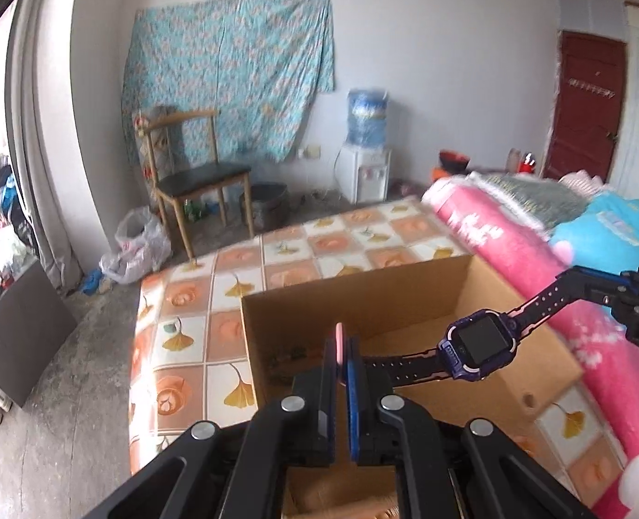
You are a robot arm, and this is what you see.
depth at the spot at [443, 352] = 7.5 in.
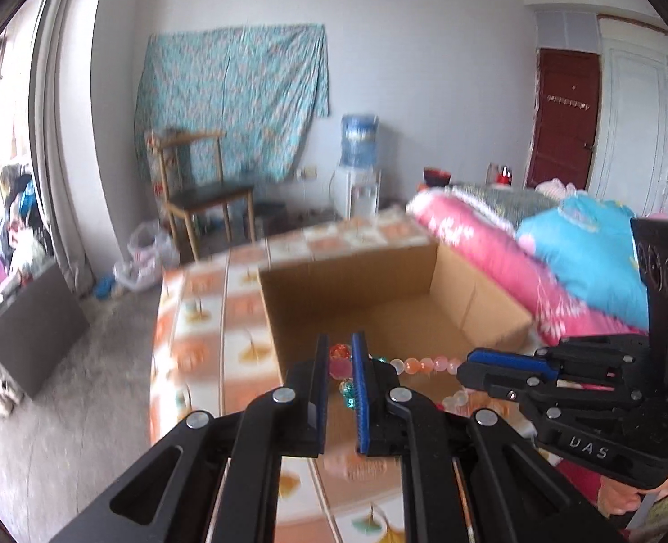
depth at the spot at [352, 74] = 66.0 in.
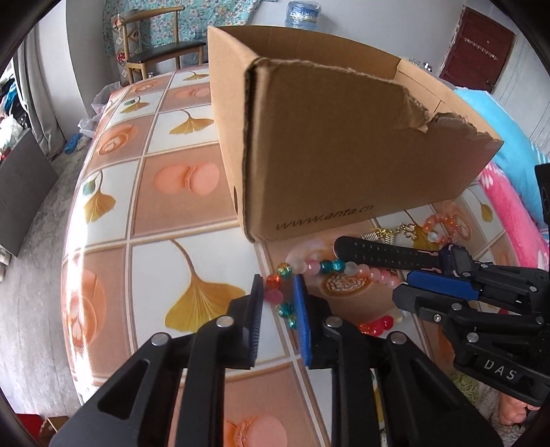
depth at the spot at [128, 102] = 9.8 in.
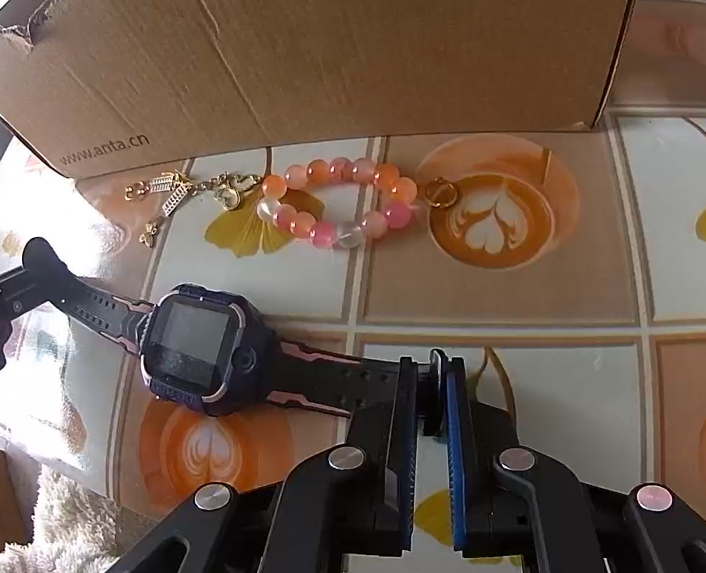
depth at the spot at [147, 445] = 5.6 in.
